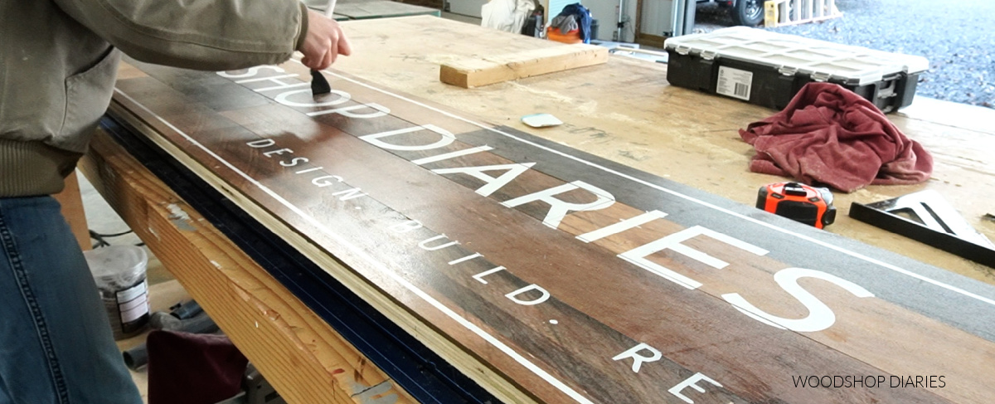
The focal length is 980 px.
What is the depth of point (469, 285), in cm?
132.2
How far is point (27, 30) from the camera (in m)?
1.62
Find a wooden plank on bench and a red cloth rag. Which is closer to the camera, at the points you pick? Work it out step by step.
Wooden plank on bench: pixel (521, 64), depth ≈ 250.8 cm
Red cloth rag: pixel (835, 143), depth ≈ 179.0 cm
Compare the depths: 179.0 < 250.8
Closer: red cloth rag
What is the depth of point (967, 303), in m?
1.30
